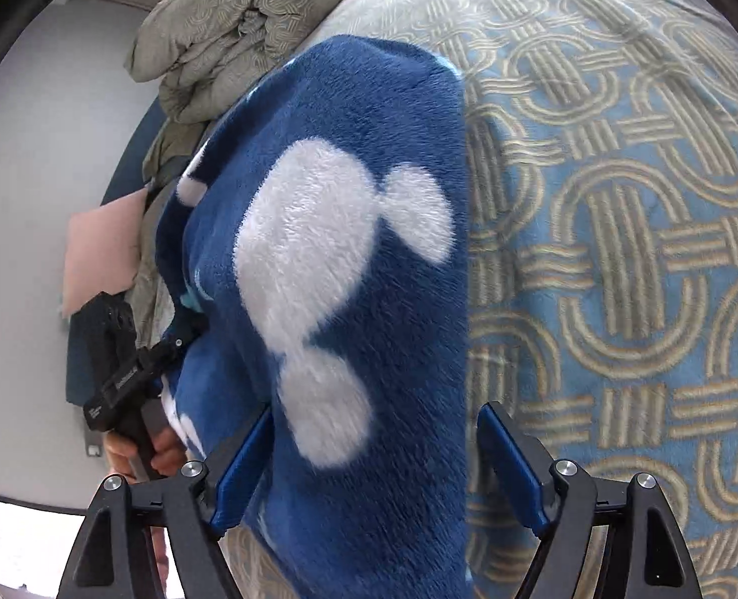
the spot at (528, 83) or the pants at pixel (337, 293) nearer camera = The pants at pixel (337, 293)
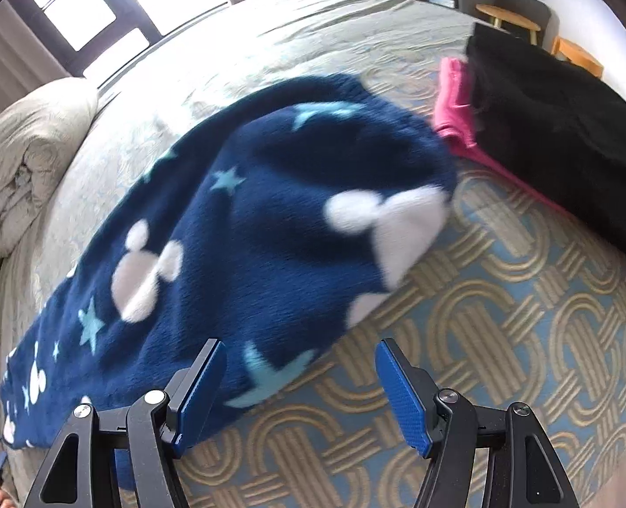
the spot at (268, 147) or the spot at (340, 262) nearer camera = The spot at (340, 262)
